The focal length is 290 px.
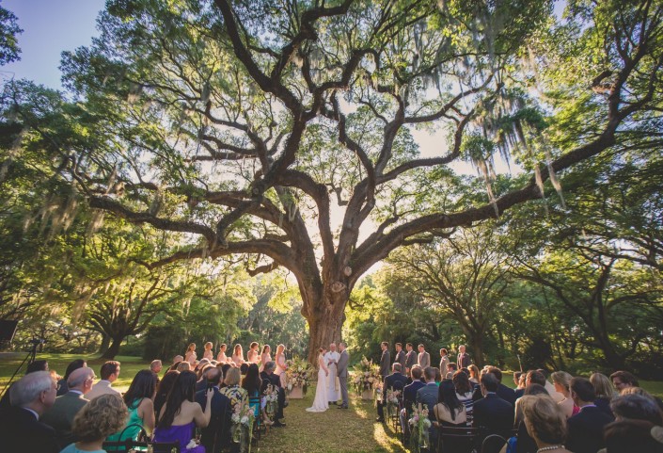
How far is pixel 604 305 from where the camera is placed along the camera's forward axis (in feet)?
56.6

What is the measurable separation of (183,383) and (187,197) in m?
6.82

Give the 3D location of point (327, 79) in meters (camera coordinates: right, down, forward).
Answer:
(-0.13, -5.00, 9.86)

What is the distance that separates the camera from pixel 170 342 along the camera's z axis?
26.2 meters

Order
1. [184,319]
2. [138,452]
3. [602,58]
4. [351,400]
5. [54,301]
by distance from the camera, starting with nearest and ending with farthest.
[138,452]
[602,58]
[351,400]
[54,301]
[184,319]

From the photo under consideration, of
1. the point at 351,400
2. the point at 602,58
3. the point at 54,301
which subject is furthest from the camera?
the point at 54,301

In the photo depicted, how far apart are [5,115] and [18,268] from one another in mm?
10455

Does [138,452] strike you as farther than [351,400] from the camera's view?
No

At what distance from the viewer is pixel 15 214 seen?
11484 mm

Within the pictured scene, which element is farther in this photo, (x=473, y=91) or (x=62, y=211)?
(x=473, y=91)

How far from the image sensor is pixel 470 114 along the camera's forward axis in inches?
419

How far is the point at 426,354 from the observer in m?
10.4

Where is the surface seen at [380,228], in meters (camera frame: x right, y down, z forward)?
(2.28, 0.09, 13.45)

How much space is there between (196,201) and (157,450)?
7588 millimetres

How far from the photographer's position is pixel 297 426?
6.71 meters

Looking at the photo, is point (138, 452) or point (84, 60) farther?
point (84, 60)

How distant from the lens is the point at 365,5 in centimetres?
855

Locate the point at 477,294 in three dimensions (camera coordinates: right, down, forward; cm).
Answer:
(959, 446, 1903)

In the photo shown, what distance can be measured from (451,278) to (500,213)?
36.7 feet

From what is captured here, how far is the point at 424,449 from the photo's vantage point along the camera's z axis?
4.27 metres

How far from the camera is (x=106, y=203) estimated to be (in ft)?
27.6

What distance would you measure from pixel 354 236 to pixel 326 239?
119cm

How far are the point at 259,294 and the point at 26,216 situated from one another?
38778mm
